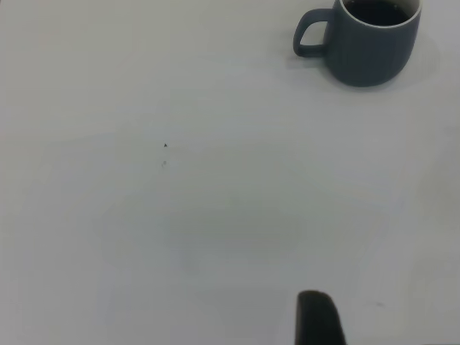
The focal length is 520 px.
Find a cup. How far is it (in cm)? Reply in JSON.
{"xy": [366, 48], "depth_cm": 51.9}
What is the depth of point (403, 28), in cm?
50.2
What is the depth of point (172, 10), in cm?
62.4
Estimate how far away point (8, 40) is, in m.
0.610
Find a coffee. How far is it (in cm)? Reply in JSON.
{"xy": [375, 11], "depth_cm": 54.5}
